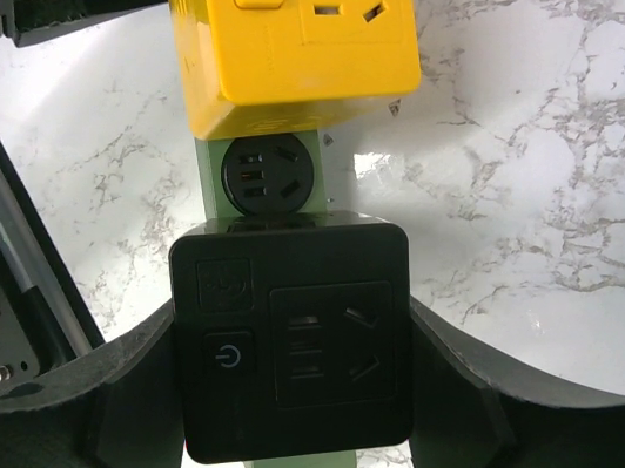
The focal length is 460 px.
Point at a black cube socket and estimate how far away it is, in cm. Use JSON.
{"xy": [290, 304], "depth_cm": 11.5}
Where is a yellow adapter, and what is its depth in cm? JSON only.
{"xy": [296, 42], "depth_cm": 11.6}
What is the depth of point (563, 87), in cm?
17.1
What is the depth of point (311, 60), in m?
0.117
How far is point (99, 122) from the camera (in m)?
0.261
